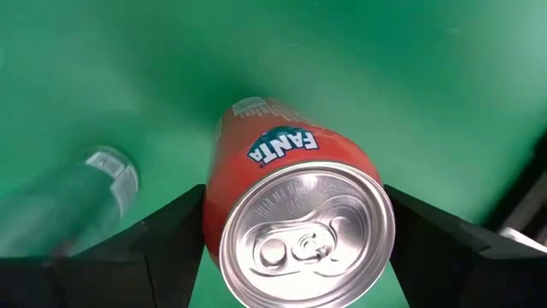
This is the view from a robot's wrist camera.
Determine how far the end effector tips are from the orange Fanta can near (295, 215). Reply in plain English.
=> From the end effector fingertips to the orange Fanta can near (295, 215) it is 3.0 cm.
